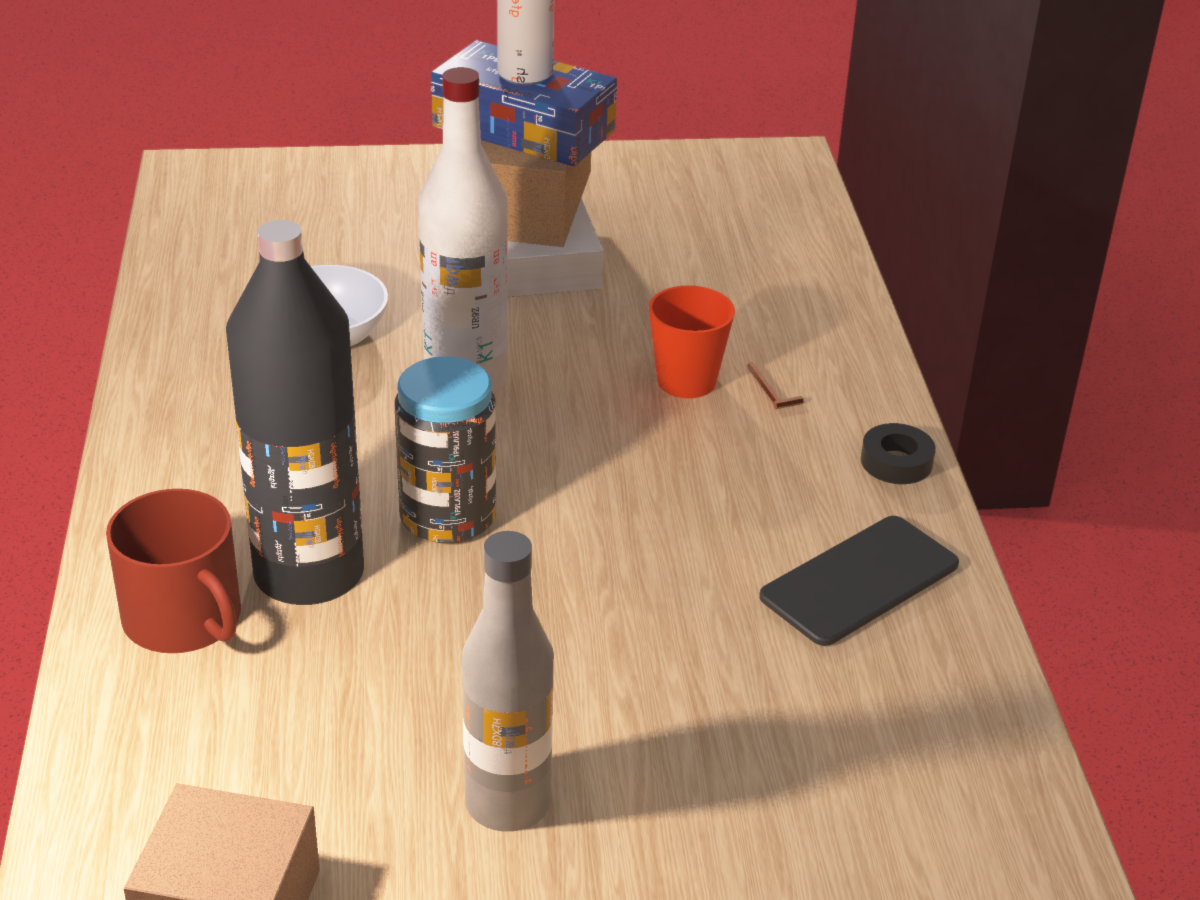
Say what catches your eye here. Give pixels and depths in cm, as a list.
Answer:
- hex key [771, 392]: 168.3 cm
- jar [446, 449]: 144.7 cm

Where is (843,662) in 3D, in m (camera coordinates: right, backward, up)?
(0.185, -1.416, -0.162)

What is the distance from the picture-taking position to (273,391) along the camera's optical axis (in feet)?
4.35

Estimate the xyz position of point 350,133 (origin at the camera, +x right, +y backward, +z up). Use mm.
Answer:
(-493, -3675, 626)

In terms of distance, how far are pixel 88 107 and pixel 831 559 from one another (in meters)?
2.65

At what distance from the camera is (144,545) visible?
1.44 m

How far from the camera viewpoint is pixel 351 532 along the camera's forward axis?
4.707 ft

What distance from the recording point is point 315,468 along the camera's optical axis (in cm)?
137.2

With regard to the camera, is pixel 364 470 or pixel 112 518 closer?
pixel 112 518

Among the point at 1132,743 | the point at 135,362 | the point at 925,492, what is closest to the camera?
the point at 925,492

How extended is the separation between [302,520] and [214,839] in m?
0.29

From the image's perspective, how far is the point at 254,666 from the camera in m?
1.39

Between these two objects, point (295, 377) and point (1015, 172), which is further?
point (1015, 172)

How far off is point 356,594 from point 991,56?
1407 mm

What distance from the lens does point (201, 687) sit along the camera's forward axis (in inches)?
54.10

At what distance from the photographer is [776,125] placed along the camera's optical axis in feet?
12.32

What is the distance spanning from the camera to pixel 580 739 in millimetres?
1344

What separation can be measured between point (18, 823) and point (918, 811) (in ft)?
2.03
